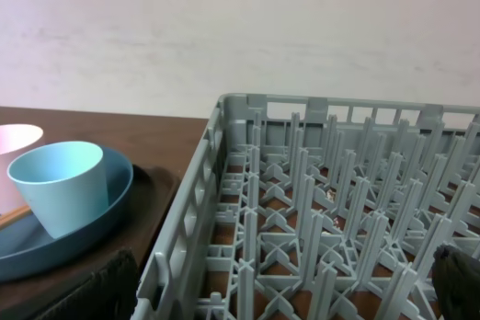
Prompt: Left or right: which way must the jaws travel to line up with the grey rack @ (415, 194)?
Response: right

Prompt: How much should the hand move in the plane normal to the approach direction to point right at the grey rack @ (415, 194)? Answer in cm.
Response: right 11.5 cm, down 5.7 cm

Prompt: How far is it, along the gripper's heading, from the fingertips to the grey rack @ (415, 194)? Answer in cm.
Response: roughly 14.8 cm

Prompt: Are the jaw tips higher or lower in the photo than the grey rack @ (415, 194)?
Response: lower

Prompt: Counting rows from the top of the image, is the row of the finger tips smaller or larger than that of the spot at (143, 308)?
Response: smaller

